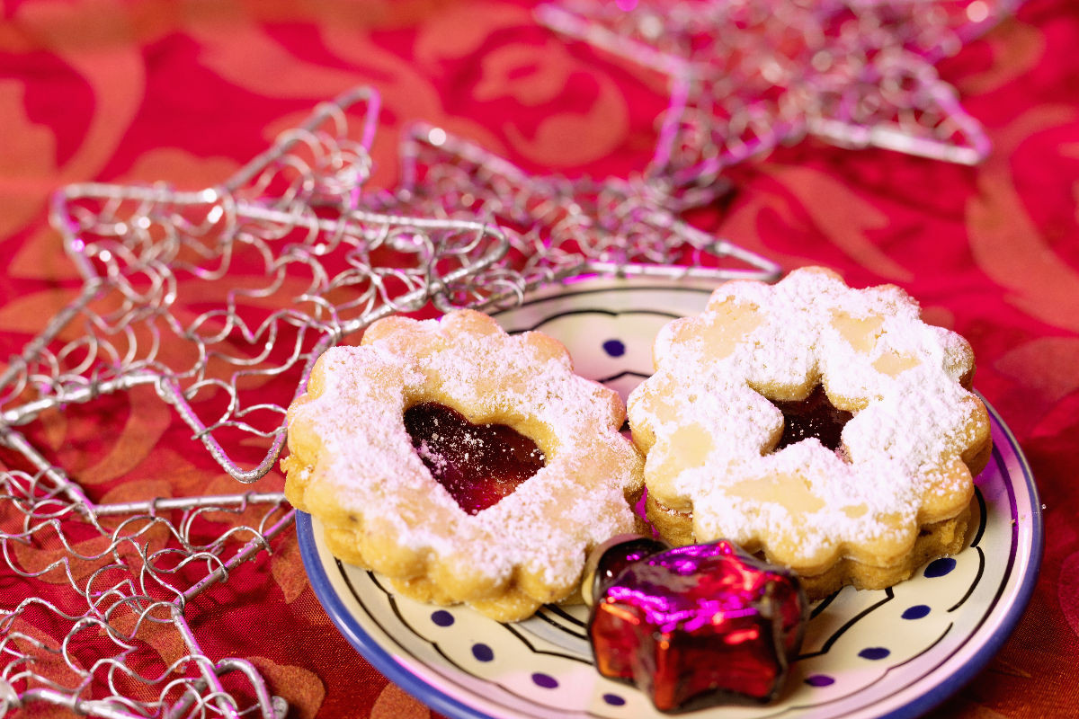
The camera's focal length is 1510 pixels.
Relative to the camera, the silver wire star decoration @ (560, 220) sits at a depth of 27 centimetres.
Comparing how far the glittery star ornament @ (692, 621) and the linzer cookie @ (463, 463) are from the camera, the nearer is the glittery star ornament.
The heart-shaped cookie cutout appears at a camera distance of 20 centimetres.
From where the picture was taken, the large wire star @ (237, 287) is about 26 centimetres away.
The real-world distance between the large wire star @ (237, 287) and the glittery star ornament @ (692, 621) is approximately 12 centimetres.
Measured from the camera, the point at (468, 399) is 20 centimetres away.
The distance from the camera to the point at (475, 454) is 20 centimetres.
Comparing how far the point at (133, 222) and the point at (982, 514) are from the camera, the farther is the point at (133, 222).
